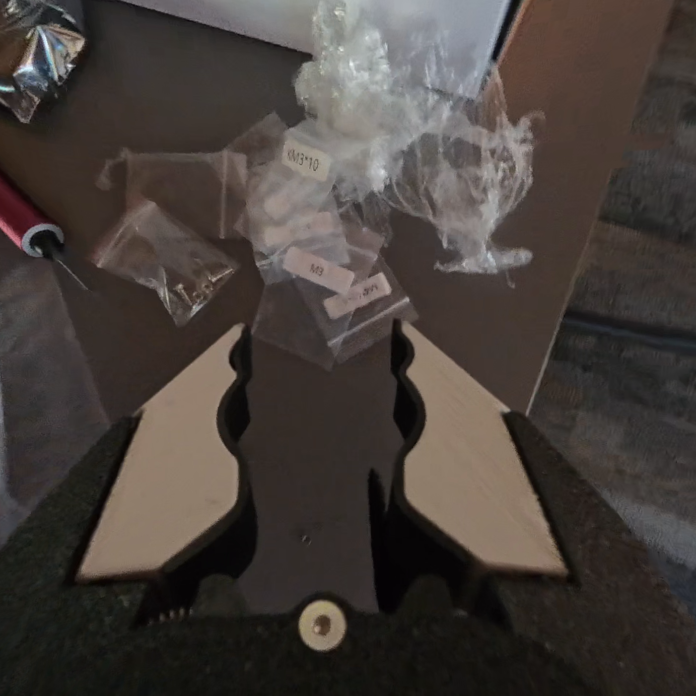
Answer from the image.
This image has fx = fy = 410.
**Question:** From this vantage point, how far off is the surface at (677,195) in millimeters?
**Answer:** About 1272 millimetres

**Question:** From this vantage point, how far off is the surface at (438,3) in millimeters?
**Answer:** About 152 millimetres

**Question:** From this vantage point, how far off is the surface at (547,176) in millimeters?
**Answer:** About 185 millimetres

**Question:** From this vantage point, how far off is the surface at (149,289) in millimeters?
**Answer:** About 190 millimetres

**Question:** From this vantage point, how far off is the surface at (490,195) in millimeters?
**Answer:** About 169 millimetres

